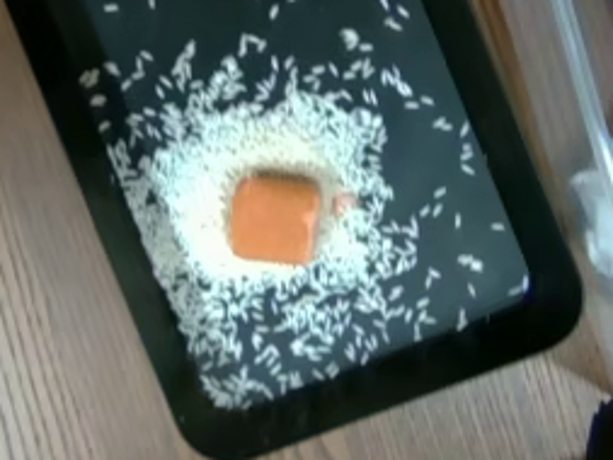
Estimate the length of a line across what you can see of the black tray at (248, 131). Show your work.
Real size: about 19.9 cm
Endpoints: (89, 196), (480, 39)
Apparent size = sqrt((480 - 89)^2 + (196 - 39)^2) = 421 px
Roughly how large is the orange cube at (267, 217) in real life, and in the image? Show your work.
Real size: about 3.8 cm
Endpoints: (230, 213), (315, 223)
Apparent size = sqrt((315 - 230)^2 + (223 - 213)^2) = 86 px
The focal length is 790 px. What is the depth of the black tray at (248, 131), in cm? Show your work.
Distance from the camera = focal length * real size / apparent size = 790 * 19.9 / 421 = 37.3 cm
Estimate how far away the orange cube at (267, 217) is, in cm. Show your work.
Distance from the camera = focal length * real size / apparent size = 790 * 3.8 / 86 = 34.9 cm
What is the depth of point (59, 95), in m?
0.383
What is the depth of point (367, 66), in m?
0.374
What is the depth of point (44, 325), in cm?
39.4
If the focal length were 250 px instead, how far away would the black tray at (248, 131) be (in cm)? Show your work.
Distance from the camera = focal length * real size / apparent size = 250 * 19.9 / 421 = 11.8 cm
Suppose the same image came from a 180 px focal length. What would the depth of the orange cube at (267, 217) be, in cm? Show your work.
Distance from the camera = focal length * real size / apparent size = 180 * 3.8 / 86 = 8.0 cm
